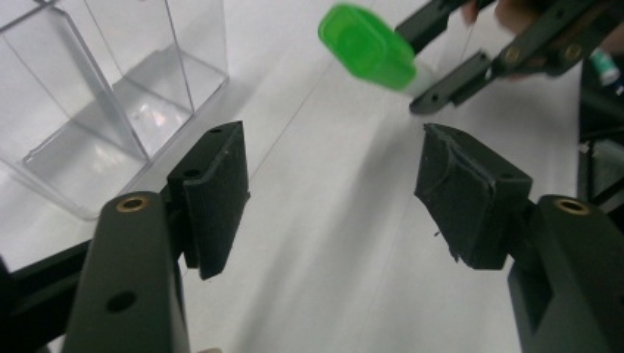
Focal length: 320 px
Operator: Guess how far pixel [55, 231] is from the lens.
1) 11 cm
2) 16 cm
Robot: 2) 16 cm
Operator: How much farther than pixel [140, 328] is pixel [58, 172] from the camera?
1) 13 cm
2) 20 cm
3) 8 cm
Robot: 1) 13 cm
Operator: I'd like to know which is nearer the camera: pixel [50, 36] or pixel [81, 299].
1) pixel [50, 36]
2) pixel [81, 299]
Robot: 2) pixel [81, 299]
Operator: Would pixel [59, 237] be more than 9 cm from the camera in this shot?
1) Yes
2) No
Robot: 1) Yes
